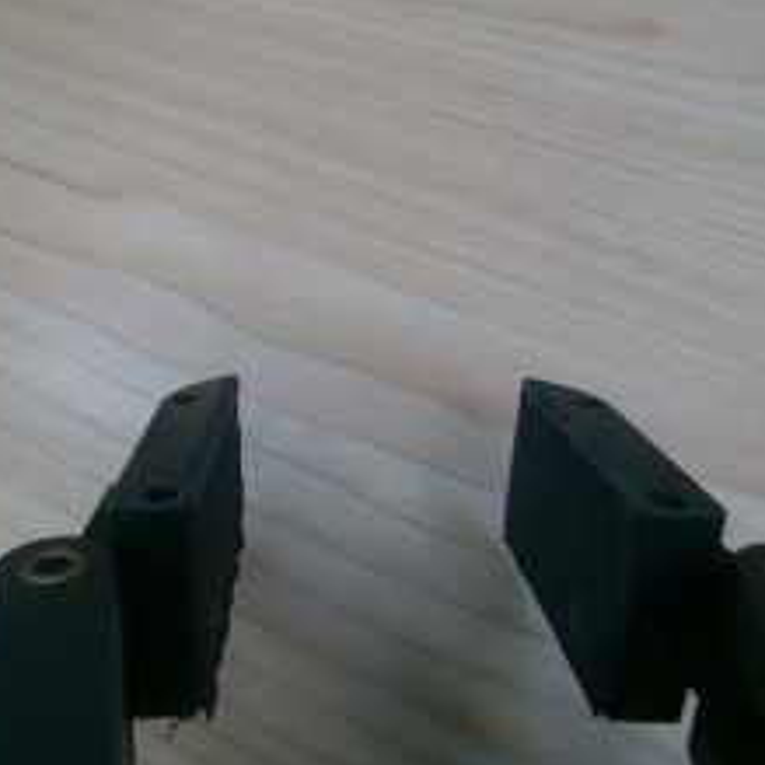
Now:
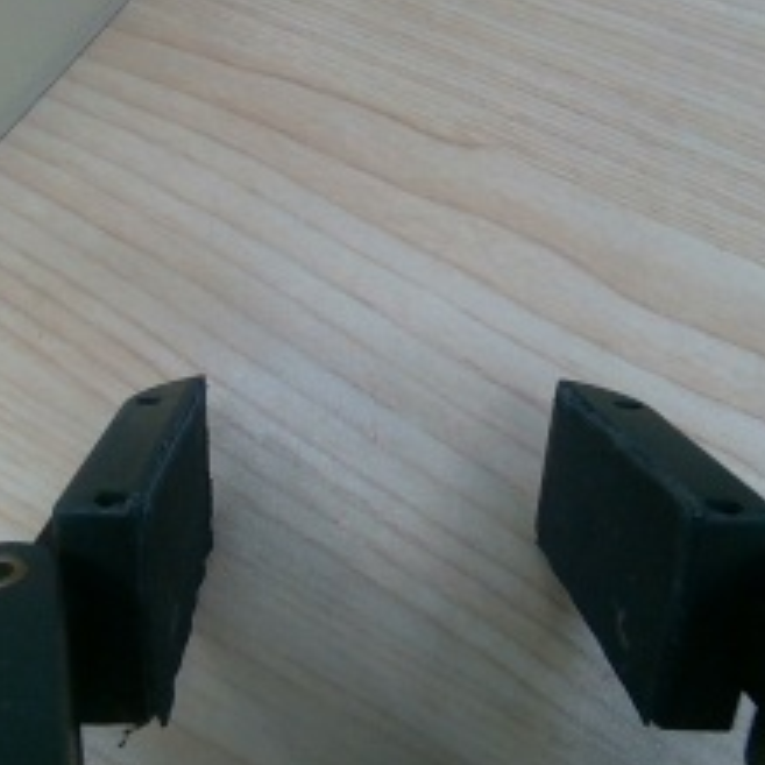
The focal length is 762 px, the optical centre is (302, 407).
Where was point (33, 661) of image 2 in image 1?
on the gripper
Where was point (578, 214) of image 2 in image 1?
[210, 252]
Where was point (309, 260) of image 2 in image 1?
out of view
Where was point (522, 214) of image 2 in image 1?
[155, 259]
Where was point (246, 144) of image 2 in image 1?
out of view
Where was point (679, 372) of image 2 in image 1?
[293, 401]
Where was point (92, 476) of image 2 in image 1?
on the gripper
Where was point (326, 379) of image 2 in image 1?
out of view
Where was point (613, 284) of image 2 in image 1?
[238, 320]
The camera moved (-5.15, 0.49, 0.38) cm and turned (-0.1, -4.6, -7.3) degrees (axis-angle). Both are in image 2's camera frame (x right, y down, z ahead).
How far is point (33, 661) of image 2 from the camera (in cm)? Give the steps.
Match in image 1: it moves with the camera, so can't triangulate
Depth by eye ≈ 5.4 cm
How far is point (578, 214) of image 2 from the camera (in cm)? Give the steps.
Match in image 1: (210, 252)
Lens distortion: small
With the camera's turn undone = (210, 252) rotated by (0.1, 4.6, 7.3) degrees = (292, 245)
Disparity in x = 292 − 578 = -286 px
Pixels from centre = 292 − 302 = -10 px
Depth = (focal length × move right − pixels from centre × move ahead) ÷ disparity = (762 × (-5.15) − (-10) × 0.38) ÷ (-286) = (-3924.3 − (-3.8)) ÷ (-286) = -3920.5 ÷ (-286) = 13.7 cm
